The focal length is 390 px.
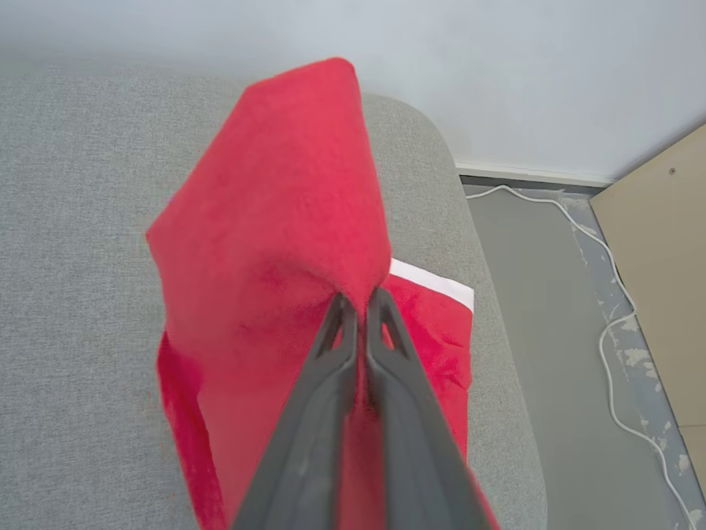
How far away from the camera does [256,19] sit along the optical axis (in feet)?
1.491

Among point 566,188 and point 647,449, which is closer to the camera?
point 647,449

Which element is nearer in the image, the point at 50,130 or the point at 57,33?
the point at 50,130

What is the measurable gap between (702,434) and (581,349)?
0.857 feet

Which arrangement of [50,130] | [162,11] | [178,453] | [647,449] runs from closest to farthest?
[178,453], [50,130], [162,11], [647,449]

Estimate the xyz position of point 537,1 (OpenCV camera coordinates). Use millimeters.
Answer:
(236, -336, 469)

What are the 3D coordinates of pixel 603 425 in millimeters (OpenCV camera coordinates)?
(427, 274, 636)

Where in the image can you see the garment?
[273, 212]

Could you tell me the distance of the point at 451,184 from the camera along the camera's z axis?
1.364ft

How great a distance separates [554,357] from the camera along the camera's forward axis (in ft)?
2.188

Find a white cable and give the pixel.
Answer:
[601, 348]

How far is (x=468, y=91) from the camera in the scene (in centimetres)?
59.6

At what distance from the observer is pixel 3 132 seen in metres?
0.283

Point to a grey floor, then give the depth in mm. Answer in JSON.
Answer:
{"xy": [565, 331], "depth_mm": 694}

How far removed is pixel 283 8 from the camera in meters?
0.446

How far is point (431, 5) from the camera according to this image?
462 millimetres

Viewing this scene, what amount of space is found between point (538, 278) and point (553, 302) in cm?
5.3

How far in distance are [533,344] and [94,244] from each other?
650 millimetres

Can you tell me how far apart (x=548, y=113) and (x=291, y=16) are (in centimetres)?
46.7

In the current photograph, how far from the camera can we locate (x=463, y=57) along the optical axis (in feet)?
1.759
